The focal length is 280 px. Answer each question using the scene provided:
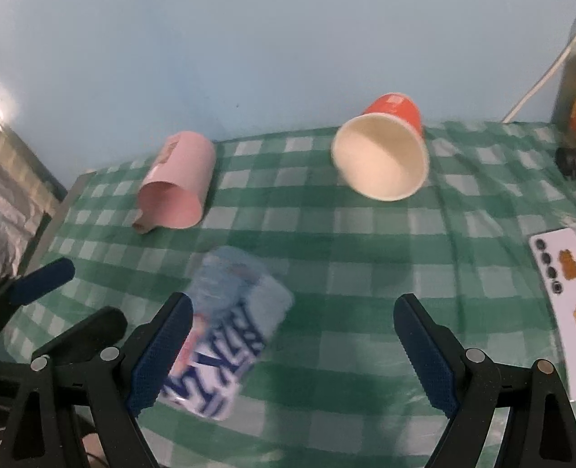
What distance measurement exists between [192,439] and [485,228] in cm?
30.5

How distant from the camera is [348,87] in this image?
0.299m

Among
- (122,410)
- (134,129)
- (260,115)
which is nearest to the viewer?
(122,410)

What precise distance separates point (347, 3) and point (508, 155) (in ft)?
0.821

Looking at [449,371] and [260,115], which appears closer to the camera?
[449,371]

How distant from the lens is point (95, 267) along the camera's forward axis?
0.297 m

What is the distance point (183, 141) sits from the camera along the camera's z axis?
28.1 centimetres

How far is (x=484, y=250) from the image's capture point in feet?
0.644

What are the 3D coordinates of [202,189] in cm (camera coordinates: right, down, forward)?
(-8.7, -4.4, 27.4)

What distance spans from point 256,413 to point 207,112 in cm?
36.1

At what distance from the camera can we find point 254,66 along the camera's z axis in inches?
11.44

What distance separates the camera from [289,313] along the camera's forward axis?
0.214 metres

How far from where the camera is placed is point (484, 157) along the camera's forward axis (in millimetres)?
252

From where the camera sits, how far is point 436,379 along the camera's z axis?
0.226 ft

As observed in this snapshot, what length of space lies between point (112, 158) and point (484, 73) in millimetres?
613

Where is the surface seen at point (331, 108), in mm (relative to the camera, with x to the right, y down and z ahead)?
(55, -159, 327)

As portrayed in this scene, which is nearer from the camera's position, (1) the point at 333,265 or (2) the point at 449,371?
(2) the point at 449,371

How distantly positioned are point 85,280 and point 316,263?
29.3 centimetres

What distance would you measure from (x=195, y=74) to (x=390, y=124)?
0.253 m

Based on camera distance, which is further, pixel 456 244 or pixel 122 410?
pixel 456 244

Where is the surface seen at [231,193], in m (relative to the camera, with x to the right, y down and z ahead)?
(-0.064, -0.046, 0.311)

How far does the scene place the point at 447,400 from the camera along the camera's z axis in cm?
6.0

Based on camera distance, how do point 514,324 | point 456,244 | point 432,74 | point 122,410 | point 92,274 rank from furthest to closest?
1. point 92,274
2. point 432,74
3. point 456,244
4. point 514,324
5. point 122,410
